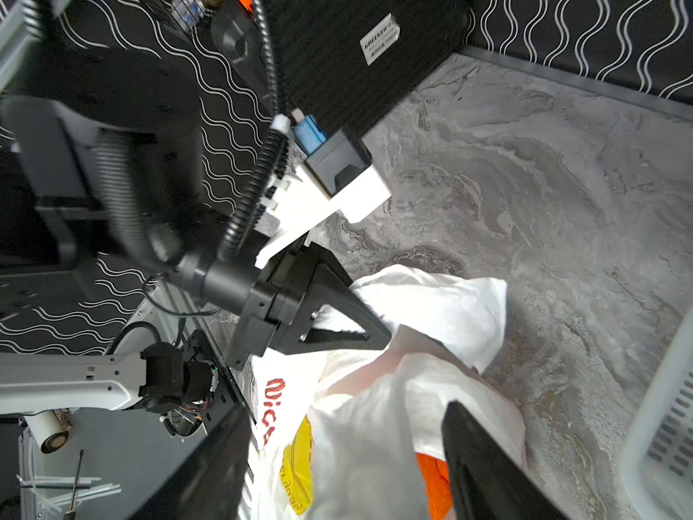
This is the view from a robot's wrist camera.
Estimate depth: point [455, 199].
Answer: 45.9 centimeters
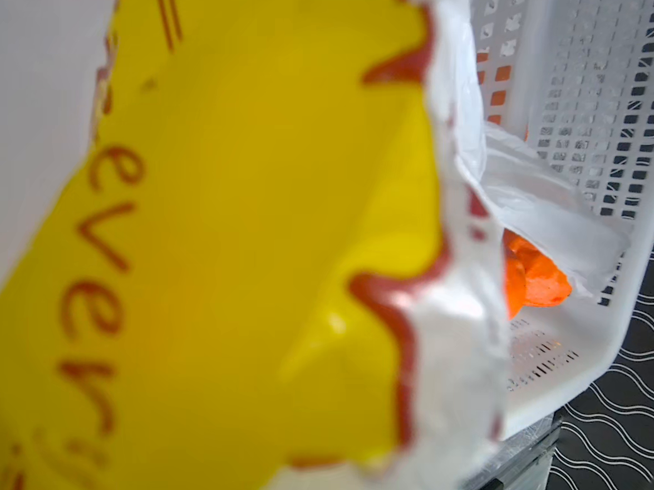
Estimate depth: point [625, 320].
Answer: 37.7 centimeters
